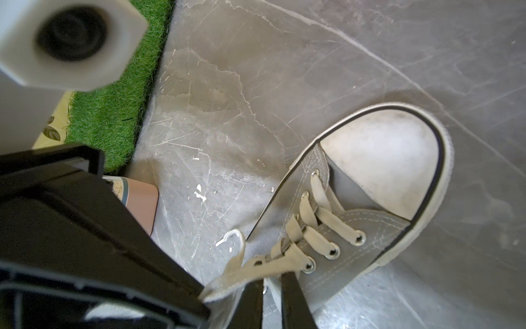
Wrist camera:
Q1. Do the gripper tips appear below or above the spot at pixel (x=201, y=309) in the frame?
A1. above

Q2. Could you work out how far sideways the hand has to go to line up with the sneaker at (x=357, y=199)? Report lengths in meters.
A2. right 0.053 meters

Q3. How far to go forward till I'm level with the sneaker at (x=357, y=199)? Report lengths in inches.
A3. about 1.2 inches

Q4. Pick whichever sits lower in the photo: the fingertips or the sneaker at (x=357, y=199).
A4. the fingertips

